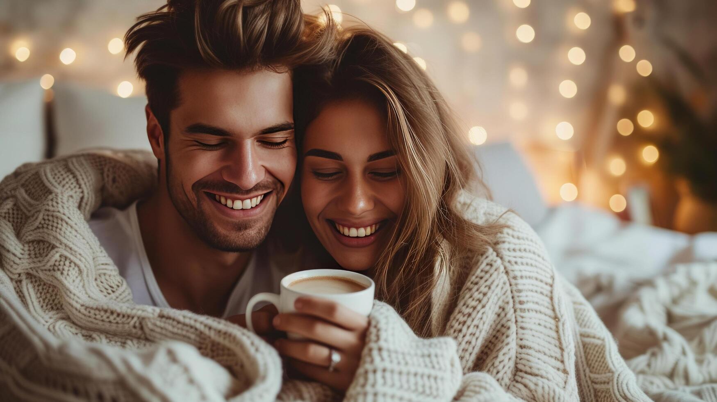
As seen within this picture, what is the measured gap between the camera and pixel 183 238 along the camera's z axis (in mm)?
1261

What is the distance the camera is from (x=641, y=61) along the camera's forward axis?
9.52ft

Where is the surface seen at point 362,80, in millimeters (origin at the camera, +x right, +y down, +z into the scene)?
(8, -254, 1057)

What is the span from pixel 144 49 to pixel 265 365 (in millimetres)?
814

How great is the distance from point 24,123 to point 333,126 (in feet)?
3.61

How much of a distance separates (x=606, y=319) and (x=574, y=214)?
80 cm

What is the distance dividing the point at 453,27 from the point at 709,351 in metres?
1.83

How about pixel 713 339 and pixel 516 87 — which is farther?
pixel 516 87

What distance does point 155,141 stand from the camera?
1.21 m

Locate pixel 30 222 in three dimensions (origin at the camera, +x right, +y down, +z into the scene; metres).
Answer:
(-0.64, 0.04, 0.98)

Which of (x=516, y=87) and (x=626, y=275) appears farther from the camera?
(x=516, y=87)

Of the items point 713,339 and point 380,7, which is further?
point 380,7

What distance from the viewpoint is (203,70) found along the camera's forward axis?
106 centimetres

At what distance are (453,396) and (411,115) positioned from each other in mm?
566

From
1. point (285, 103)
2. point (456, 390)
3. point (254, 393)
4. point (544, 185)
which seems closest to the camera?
point (254, 393)

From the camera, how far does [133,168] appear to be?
1285 mm

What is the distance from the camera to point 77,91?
65.8 inches

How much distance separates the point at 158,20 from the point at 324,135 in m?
0.45

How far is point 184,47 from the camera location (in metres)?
1.06

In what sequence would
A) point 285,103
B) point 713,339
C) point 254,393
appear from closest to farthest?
point 254,393, point 285,103, point 713,339

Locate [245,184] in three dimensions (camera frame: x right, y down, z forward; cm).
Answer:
(-24, -3, 105)

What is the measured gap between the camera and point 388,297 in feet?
3.54

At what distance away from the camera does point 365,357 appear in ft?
2.32
